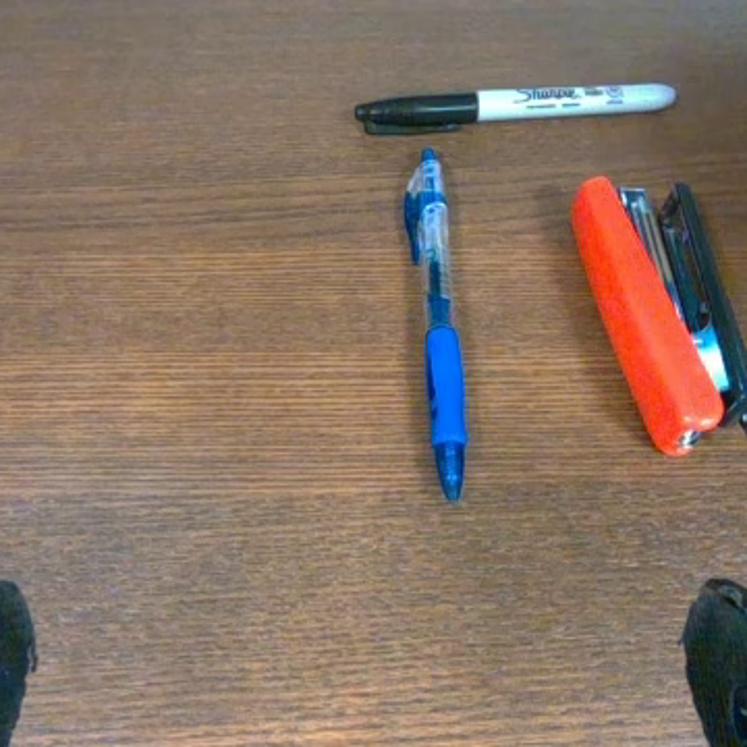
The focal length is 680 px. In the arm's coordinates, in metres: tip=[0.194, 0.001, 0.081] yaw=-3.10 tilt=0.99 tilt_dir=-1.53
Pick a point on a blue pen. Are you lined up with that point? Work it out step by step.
Blue pen: pixel (422, 206)
Spot straight below the gripper: (364, 687)
Error right in the picture ≈ 0.020 m
Error up in the picture ≈ 0.163 m
Picture right, in the arm's axes = (cos(yaw), sin(yaw)) = (cos(-3.10), sin(-3.10)) = (-0.999, -0.042)
Picture up, in the arm's axes = (-sin(yaw), cos(yaw)) = (0.042, -0.999)
Move = error right × picture right + error up × picture up = 0.020 × (-0.999, -0.042) + 0.163 × (0.042, -0.999) = (-0.013, -0.164) m
Goal = tip + move = (0.194, 0.001) + (-0.013, -0.164) = (0.181, -0.163) m
Length of the move = √((-0.013)² + (-0.164)²) = 0.165 m
Lined up (within 0.02 m)? 0.165 ≥ 0.02, so no
